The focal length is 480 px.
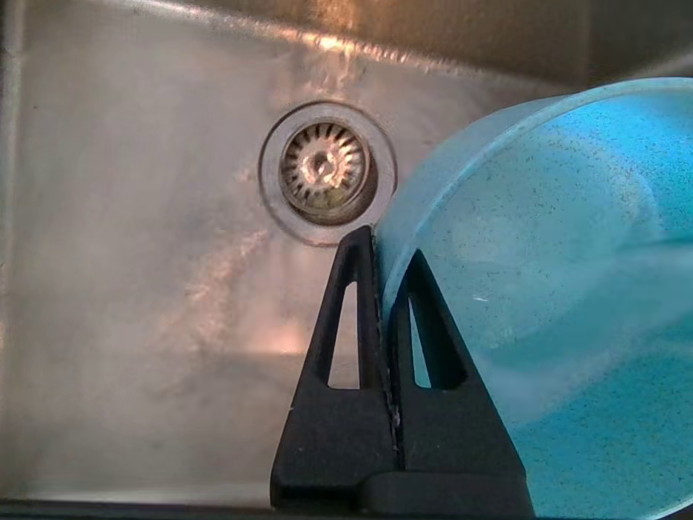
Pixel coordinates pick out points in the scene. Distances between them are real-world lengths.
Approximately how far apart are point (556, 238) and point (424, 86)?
24.1 cm

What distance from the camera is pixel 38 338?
0.30m

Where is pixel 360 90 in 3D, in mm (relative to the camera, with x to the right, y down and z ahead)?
(10, -124, 355)

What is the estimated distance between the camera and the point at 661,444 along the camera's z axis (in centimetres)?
14.7

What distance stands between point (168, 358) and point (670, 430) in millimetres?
284

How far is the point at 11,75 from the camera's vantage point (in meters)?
0.29

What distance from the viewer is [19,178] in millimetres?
298

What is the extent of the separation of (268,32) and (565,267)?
268 millimetres

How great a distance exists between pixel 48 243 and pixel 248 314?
0.14m

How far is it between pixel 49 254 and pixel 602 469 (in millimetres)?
318

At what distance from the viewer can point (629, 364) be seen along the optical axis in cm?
16.4

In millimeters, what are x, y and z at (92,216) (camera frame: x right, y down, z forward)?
(-169, -29, 311)

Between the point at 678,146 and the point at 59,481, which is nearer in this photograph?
the point at 678,146

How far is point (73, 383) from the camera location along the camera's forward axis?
304mm

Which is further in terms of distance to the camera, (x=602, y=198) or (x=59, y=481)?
(x=59, y=481)

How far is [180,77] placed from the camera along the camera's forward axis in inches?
12.76

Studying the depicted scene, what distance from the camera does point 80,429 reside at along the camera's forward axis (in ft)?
0.99

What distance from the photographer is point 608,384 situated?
0.16 meters

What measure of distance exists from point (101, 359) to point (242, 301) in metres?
0.10

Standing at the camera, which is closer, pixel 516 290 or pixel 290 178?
pixel 516 290

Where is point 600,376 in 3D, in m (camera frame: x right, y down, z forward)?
(0.086, 0.040, 0.166)
